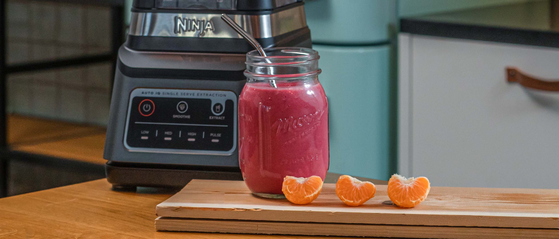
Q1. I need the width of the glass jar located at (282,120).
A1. 7.7 cm

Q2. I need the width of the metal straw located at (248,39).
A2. 0.6 cm

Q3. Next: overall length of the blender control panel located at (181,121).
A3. 10.6 cm

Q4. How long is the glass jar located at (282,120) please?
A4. 13.0 cm

